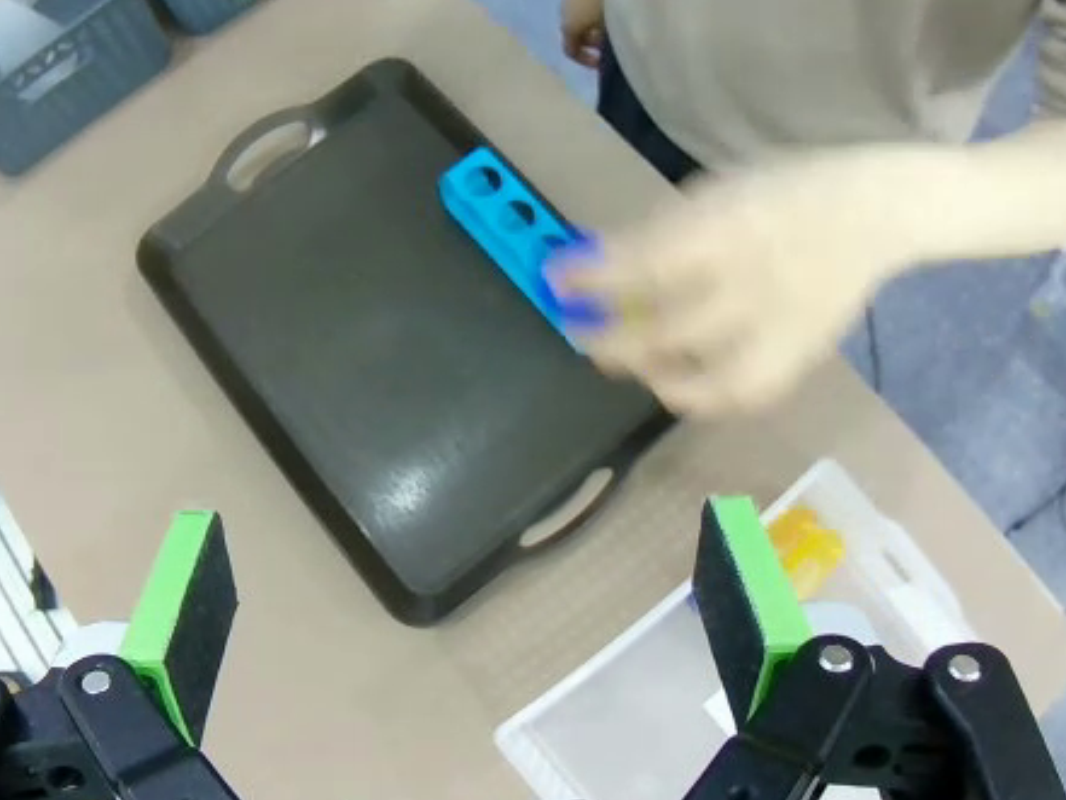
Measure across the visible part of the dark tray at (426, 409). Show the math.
Physical span: about 22.3 cm
Opposite edges: (261, 436), (496, 267)
Span in the image = sqrt((496 - 261)^2 + (436 - 267)^2) = 289 px
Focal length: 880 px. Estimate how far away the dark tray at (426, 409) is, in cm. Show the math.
Distance = focal length * physical span / span in the image = 880 * 22.3 / 289 = 67.9 cm
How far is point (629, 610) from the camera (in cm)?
59.2
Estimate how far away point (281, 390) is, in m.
0.668
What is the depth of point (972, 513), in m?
0.584
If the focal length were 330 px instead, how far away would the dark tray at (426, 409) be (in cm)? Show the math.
Distance = focal length * physical span / span in the image = 330 * 22.3 / 289 = 25.5 cm
